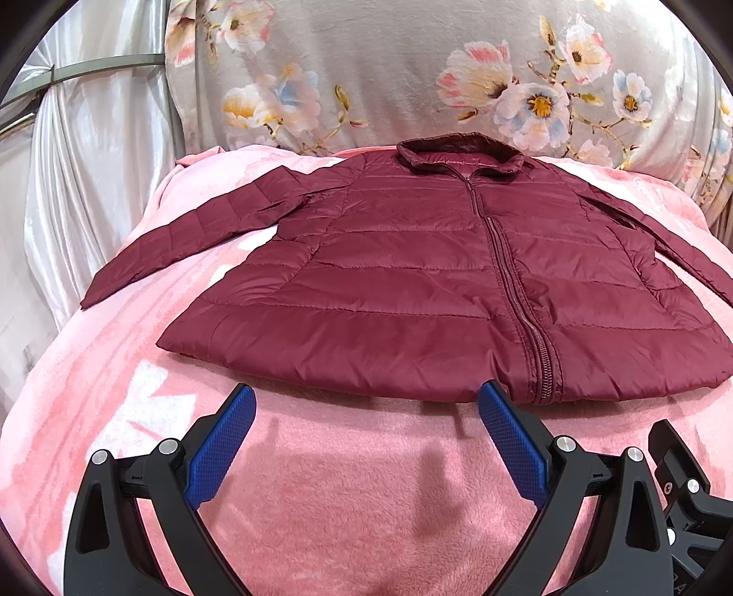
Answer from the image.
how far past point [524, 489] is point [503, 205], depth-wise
27.5 cm behind.
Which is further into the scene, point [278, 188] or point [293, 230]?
Point [278, 188] is deeper.
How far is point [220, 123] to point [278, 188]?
Around 40.2 cm, point to point.
